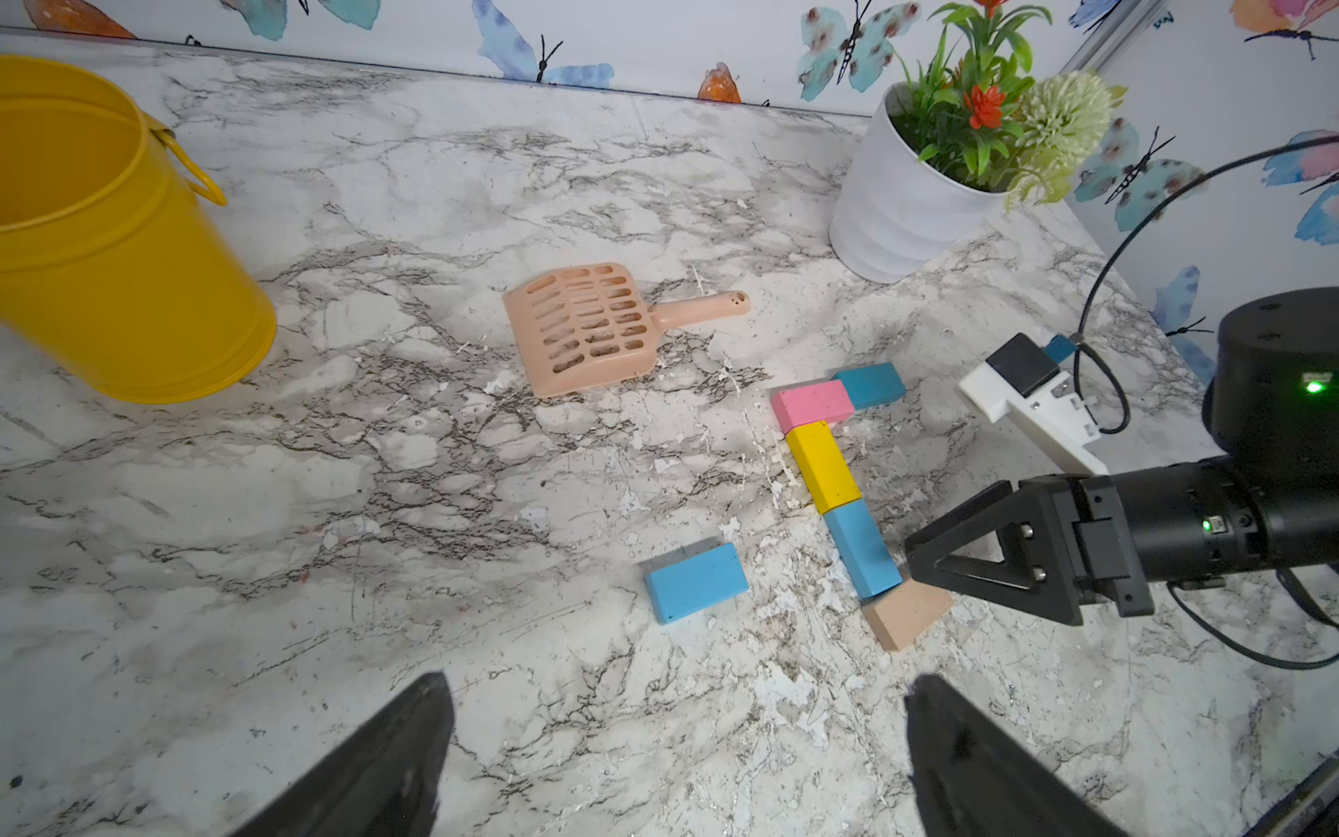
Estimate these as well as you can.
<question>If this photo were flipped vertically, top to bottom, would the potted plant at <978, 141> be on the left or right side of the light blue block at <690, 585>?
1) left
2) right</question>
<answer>2) right</answer>
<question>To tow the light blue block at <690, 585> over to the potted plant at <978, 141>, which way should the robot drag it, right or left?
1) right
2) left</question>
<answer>1) right</answer>
